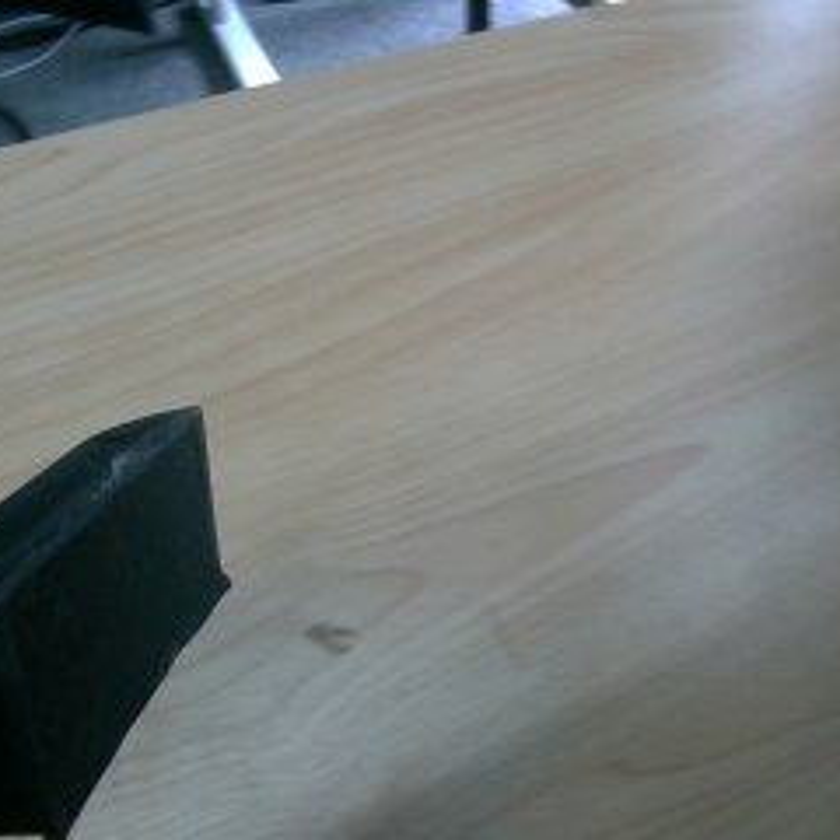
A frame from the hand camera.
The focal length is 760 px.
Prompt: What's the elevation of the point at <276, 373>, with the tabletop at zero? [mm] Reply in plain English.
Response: It's 0 mm up.

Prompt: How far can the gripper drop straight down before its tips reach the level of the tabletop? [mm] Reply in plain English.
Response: The tips are 52 mm up.

